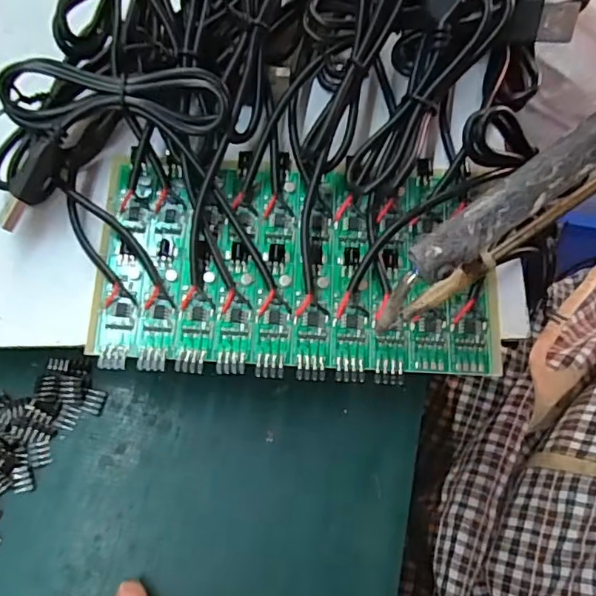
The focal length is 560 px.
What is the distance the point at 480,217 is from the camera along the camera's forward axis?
6.32 inches

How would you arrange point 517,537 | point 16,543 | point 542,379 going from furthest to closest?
point 542,379, point 517,537, point 16,543

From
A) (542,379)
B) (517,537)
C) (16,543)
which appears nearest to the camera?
(16,543)

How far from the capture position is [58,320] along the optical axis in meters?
0.19

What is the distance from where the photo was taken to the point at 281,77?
0.22 metres

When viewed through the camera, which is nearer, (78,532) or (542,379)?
(78,532)

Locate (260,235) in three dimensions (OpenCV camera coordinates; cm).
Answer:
(-1.4, -2.2, 20.8)

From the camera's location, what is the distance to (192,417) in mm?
217

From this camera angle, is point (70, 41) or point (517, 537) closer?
point (70, 41)

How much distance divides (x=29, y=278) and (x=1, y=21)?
0.12 metres

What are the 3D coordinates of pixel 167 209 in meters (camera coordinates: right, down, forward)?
(-0.048, -0.032, 0.208)

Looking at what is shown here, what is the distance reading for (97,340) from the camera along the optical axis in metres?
0.19

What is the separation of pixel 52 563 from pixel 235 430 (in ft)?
0.28

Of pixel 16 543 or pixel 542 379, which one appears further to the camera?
pixel 542 379

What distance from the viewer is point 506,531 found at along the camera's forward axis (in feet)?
0.94

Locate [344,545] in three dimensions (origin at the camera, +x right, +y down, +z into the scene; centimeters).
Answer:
(1.7, 9.2, 20.3)

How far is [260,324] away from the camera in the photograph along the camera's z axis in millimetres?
196

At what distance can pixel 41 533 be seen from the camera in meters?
0.20

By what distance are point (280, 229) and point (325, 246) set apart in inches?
0.69

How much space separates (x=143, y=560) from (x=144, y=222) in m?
0.12

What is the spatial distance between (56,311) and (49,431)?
0.05 m

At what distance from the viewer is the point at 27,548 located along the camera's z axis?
196 millimetres

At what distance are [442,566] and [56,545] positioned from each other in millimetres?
187
